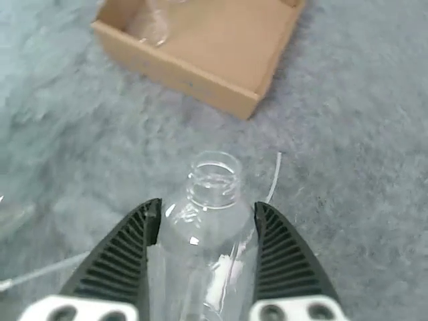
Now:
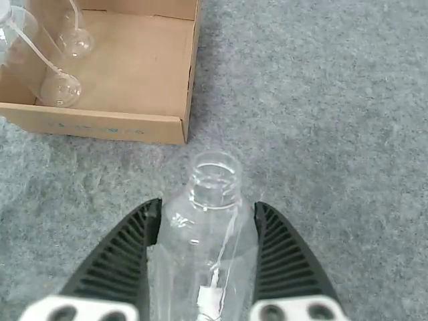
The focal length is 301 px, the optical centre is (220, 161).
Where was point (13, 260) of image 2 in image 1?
[64, 173]
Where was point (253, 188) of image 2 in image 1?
[293, 181]
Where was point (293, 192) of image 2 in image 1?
[328, 196]
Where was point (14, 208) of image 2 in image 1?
[77, 126]
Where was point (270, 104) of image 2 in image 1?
[332, 110]
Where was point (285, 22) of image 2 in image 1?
[370, 34]
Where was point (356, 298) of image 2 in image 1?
[353, 304]
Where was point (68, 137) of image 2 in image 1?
[143, 76]
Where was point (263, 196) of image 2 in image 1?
[300, 191]
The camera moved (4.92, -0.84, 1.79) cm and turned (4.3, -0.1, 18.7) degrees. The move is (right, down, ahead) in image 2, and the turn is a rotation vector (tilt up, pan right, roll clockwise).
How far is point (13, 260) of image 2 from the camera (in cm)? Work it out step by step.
Same point in image 1: (64, 173)
Lens distortion: small
With the camera's turn undone = (64, 173) rotated by (-4.3, 0.1, -18.7) degrees = (79, 245)
Parallax in x = 79 - 13 = 66 px
Pixels from centre = 79 - 220 = -141 px
Depth = (focal length * move right - pixels from centre * move ahead) / parallax = (301 * 4.92 - (-141) * 1.79) / 66 = (1480.92 - (-252.39)) / 66 = 1733.31 / 66 = 26.3 cm
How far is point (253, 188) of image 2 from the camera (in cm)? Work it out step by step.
Same point in image 1: (293, 181)
Lens distortion: small
With the camera's turn undone = (293, 181) rotated by (-4.3, 0.1, -18.7) degrees = (300, 179)
Parallax in x = 300 - 253 = 47 px
Pixels from centre = 300 - 220 = 80 px
Depth = (focal length * move right - pixels from centre * move ahead) / parallax = (301 * 4.92 - 80 * 1.79) / 47 = (1480.92 - 143.2) / 47 = 1337.72 / 47 = 28.5 cm
